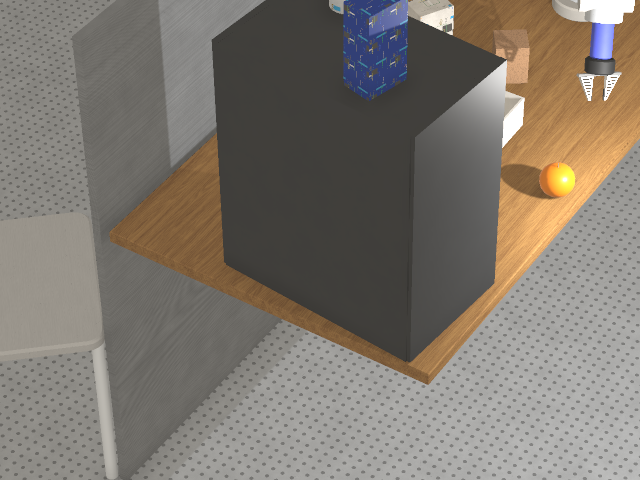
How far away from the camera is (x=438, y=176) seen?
13.057ft

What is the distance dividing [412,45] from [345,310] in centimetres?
55.3

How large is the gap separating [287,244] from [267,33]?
1.428ft

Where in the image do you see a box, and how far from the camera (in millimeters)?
[514,52], 4805 millimeters

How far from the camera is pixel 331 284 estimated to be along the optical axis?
166.76 inches

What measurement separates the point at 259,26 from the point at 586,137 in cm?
94.9

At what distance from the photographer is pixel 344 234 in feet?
13.52

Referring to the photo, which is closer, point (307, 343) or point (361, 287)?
point (361, 287)

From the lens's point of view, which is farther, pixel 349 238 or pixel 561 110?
pixel 561 110

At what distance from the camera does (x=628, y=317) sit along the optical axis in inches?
213.01

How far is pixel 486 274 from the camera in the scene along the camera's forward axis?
14.211ft

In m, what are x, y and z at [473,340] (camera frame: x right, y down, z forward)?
(0.376, 0.246, 5.357)

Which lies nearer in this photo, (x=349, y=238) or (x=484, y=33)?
(x=349, y=238)

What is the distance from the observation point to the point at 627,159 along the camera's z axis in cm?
586.3

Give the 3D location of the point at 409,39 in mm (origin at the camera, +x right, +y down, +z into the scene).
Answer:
(166, -372, 4056)

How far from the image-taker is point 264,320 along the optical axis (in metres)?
5.34

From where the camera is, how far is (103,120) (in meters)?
4.36

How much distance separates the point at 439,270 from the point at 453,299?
0.411 feet
